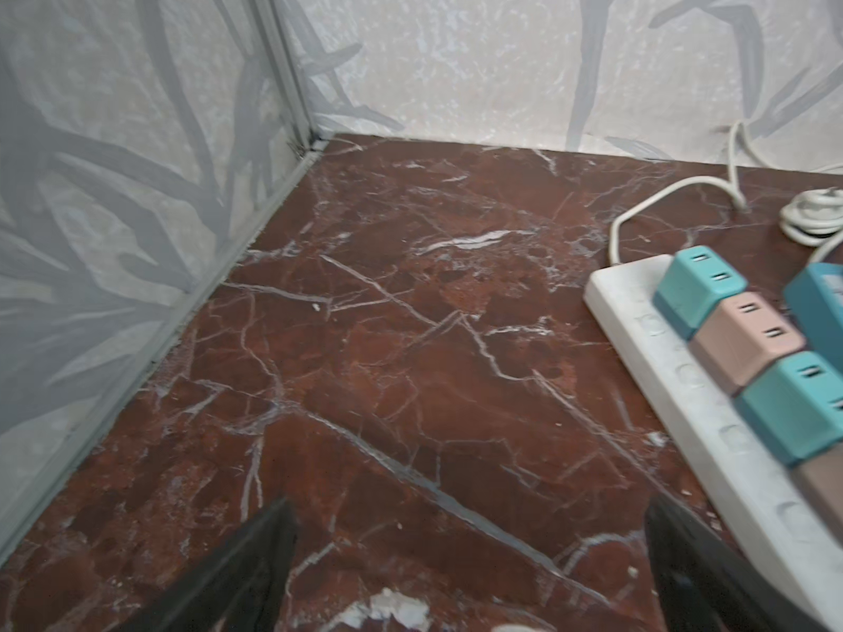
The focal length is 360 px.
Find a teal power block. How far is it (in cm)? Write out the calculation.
Position in the image: (702, 279)
Opposite edges: (672, 262), (713, 308)
Apparent size = sqrt((713 - 672)^2 + (308 - 262)^2) = 62 px
Real size ≈ 3.9 cm
Distance from the camera = focal length * real size / apparent size = 360 * 3.9 / 62 = 22.6 cm
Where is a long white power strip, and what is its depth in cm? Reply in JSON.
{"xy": [790, 547], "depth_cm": 17.5}
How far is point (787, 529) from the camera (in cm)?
18.0
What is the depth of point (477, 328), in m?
0.296
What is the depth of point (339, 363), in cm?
27.5
